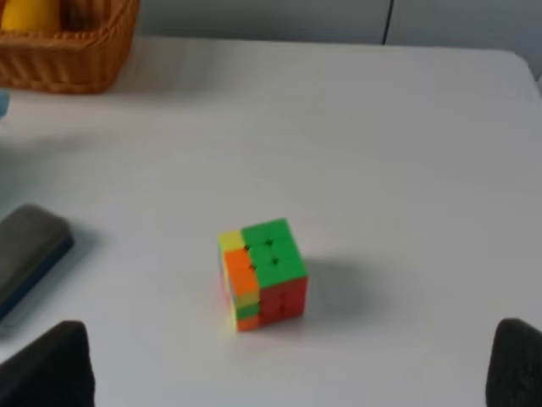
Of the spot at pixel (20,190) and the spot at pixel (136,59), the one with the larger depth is the spot at pixel (136,59).
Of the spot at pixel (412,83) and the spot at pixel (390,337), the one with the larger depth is the spot at pixel (412,83).
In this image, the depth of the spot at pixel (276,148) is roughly 548 millimeters.
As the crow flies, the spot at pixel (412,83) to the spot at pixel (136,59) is 336 millimeters.
